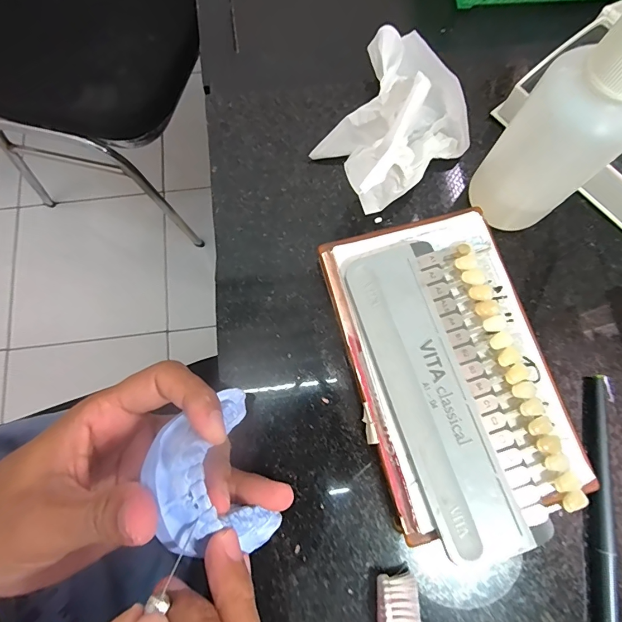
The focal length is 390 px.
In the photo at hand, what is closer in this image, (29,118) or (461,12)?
(461,12)

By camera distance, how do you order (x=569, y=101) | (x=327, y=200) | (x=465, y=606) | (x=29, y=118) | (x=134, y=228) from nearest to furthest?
1. (x=569, y=101)
2. (x=465, y=606)
3. (x=327, y=200)
4. (x=29, y=118)
5. (x=134, y=228)

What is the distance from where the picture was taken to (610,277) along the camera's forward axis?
8.91 inches

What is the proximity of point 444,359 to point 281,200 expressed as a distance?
0.13m

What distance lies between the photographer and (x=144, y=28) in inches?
25.24

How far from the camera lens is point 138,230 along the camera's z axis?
3.854ft

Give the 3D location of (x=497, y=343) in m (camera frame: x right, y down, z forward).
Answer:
(0.091, 0.016, 0.189)

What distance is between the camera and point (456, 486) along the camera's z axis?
0.573 ft

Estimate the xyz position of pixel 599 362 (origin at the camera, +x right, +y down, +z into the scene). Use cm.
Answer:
(15.8, 2.8, 21.4)

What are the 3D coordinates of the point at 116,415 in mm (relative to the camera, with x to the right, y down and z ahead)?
(-90, 49, 181)

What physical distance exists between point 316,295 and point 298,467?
94mm

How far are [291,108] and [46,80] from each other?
2.069 ft

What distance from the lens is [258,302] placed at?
0.22 m

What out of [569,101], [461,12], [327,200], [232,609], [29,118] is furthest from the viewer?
[29,118]

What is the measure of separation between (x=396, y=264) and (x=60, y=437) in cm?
17.5

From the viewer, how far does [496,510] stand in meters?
0.17

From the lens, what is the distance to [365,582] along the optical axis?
0.19 m

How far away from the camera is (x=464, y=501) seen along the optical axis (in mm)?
173

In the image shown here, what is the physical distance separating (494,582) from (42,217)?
51.33 inches

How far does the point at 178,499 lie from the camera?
145 mm

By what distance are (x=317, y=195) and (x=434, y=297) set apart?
97 millimetres

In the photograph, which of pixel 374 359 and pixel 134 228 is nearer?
pixel 374 359
